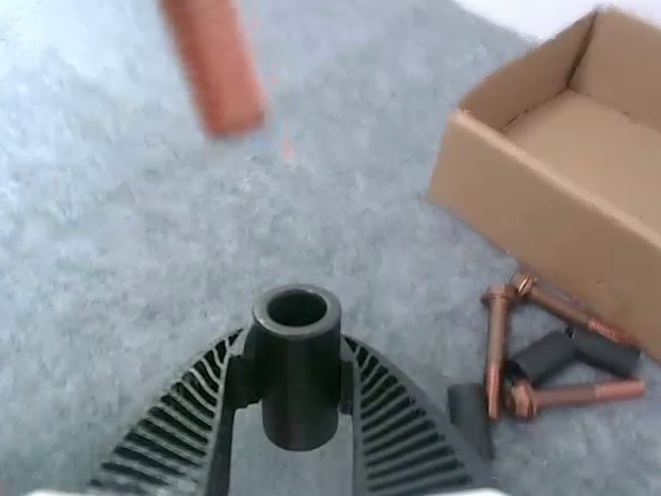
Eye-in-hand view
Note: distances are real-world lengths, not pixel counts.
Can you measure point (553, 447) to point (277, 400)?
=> 0.190 m
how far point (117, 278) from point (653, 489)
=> 0.302 m
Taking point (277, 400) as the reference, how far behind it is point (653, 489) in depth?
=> 0.120 m
